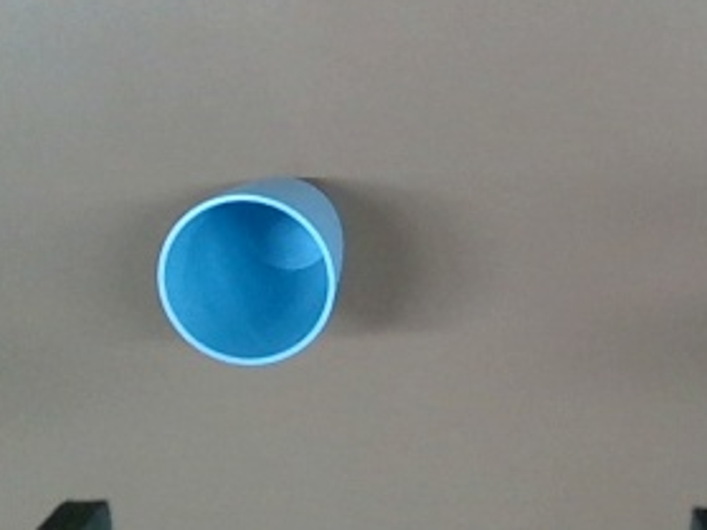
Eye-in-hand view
Looking through the camera, the point at (105, 351) is about 0.580 meters away.
In this image, the depth of the point at (546, 74) is roughly 0.507 meters.
Measured from the camera, the point at (503, 262) is 0.538 meters away.
The estimated depth of the point at (368, 64) from the camera is 0.517 meters.
From the viewpoint of this photo, the point at (619, 117) is 0.509 meters away.
Seen from the camera, the point at (642, 188) lies at a depth of 0.517 meters.
The camera depth at the point at (629, 31) is 0.495 meters.
In the real scene, the point at (546, 74) and the point at (368, 64) are separated by 0.094 meters, point to point.
